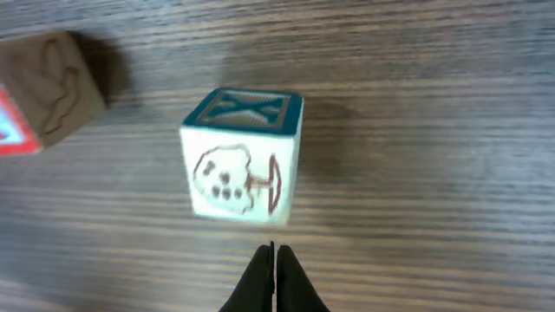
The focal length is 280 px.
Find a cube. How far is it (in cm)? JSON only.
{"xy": [241, 126], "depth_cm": 7.1}
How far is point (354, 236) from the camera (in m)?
0.120
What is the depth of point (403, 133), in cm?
9.2
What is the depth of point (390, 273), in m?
0.130
